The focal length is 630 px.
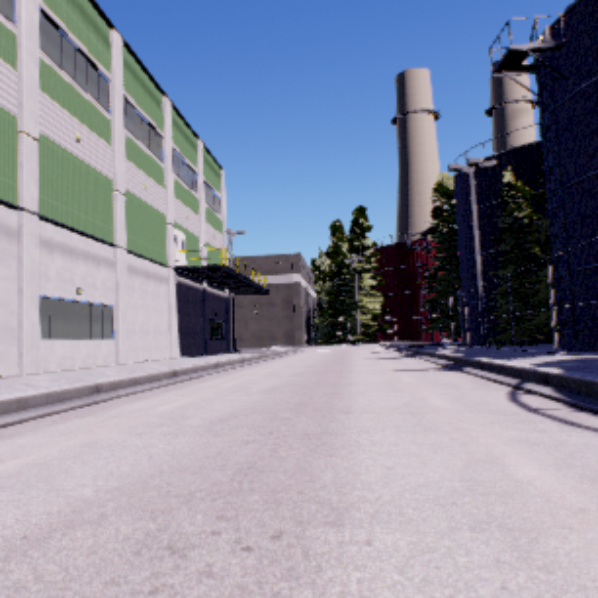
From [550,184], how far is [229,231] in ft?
98.4

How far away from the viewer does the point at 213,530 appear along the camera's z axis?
2996 mm

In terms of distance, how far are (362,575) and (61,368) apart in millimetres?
20443

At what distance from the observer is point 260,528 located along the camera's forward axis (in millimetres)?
3027

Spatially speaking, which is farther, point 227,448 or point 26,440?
point 26,440

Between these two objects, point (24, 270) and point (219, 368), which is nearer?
point (24, 270)

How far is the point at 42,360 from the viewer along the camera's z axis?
1959cm

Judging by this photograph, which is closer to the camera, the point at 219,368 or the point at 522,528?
the point at 522,528

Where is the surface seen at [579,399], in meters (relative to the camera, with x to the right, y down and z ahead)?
(3.26, 1.18, 7.91)

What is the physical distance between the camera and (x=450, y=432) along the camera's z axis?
596 centimetres

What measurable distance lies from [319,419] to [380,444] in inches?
72.5

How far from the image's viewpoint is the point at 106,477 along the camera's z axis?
13.8 feet

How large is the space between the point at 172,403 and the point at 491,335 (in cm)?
3595

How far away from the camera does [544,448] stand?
5077mm

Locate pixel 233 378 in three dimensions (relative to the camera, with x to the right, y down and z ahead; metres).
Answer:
(-1.74, 2.00, 15.86)

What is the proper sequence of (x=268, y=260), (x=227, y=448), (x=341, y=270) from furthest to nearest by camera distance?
(x=341, y=270) > (x=268, y=260) > (x=227, y=448)

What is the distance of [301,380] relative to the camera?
14268mm

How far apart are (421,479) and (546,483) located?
70 centimetres

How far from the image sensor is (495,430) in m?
6.03

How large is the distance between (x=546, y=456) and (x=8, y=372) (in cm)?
1647

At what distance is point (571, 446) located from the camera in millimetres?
5144

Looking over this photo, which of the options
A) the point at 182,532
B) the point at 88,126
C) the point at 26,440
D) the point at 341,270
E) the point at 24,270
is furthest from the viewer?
the point at 341,270

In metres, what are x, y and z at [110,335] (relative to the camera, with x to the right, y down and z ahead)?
(-8.11, 1.53, 25.87)
